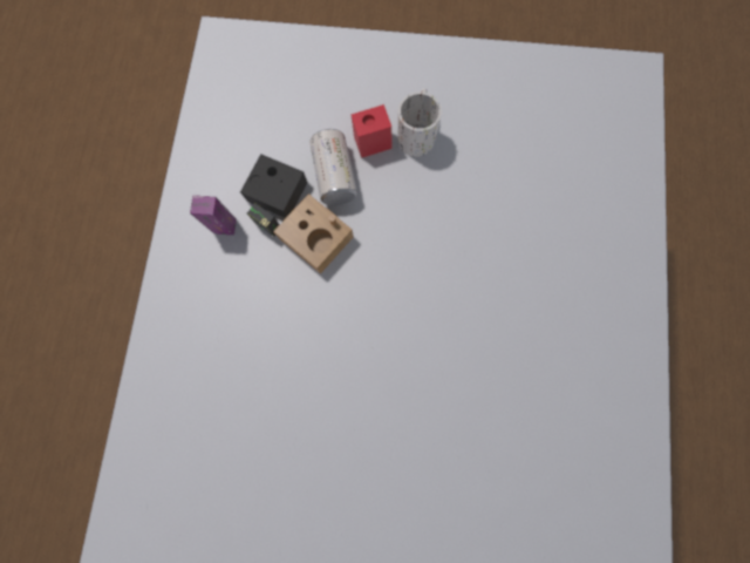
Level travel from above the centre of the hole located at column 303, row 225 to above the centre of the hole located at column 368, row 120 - 8.3 inches
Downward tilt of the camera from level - 78 deg
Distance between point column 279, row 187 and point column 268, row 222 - 2.8 inches
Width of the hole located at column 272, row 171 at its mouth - 0.8 inches
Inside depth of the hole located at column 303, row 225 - 0.9 inches
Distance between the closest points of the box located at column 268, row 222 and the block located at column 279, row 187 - 0.4 inches
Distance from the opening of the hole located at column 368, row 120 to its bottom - 0.4 inches
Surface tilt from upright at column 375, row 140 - 0 deg
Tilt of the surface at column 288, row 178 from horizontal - 1 deg
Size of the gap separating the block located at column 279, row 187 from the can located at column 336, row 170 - 0.7 inches
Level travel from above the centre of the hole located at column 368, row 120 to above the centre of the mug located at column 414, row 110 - 3.4 inches
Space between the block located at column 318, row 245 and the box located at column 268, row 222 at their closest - 0.4 inches
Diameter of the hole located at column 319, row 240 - 1.8 inches
